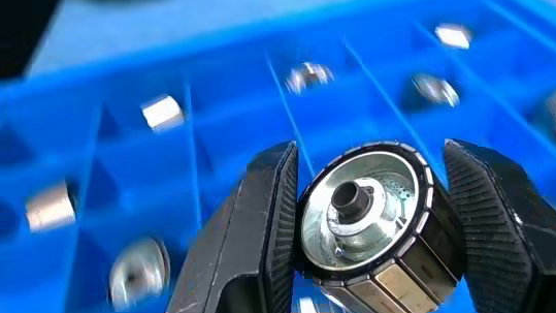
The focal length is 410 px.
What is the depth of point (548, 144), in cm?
19.2
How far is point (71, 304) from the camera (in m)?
0.161
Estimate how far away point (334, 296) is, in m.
0.079
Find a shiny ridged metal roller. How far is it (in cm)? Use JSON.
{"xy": [381, 240], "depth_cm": 7.6}
